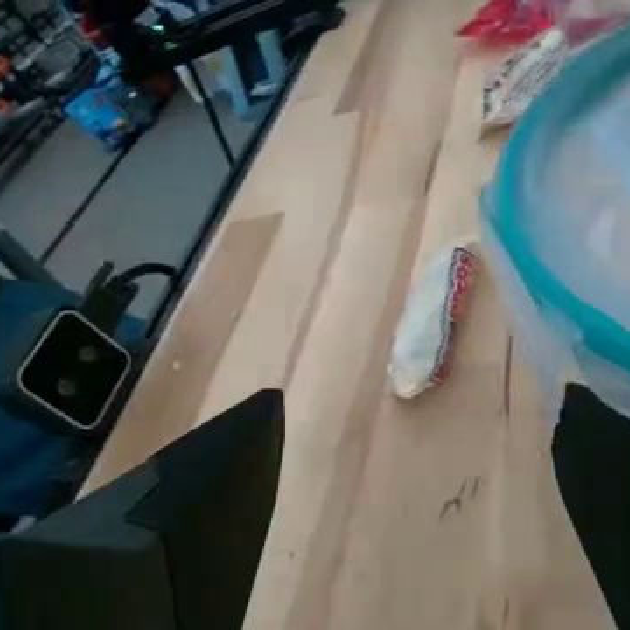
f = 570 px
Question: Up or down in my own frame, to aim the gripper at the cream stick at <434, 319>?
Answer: You'd move down.

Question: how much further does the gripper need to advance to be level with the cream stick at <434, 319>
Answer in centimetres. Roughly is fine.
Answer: Around 11 cm to go.

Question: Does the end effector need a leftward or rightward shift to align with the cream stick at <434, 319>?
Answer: From what I can see, right.

